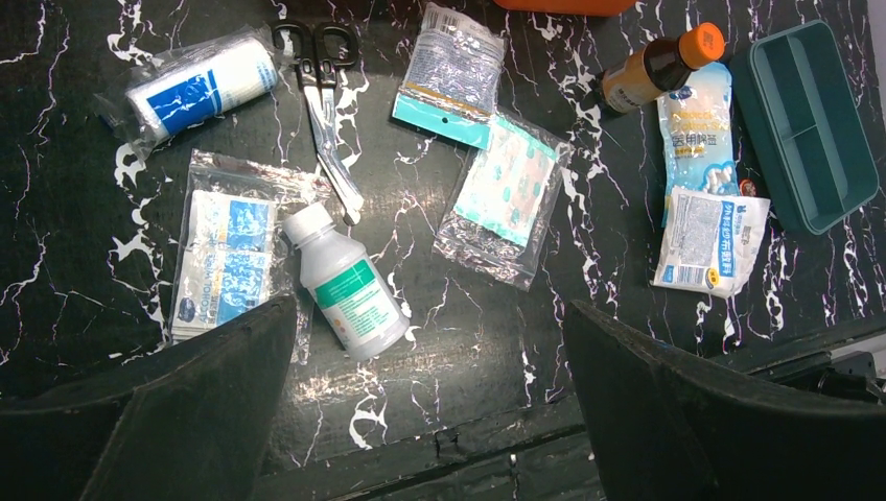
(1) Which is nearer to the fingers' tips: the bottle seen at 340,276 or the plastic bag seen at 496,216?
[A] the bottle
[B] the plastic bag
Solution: [A]
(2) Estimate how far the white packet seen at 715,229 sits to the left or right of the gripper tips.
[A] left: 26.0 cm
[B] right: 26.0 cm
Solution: [B]
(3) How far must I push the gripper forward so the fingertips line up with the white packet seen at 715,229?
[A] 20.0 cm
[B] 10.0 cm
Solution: [A]
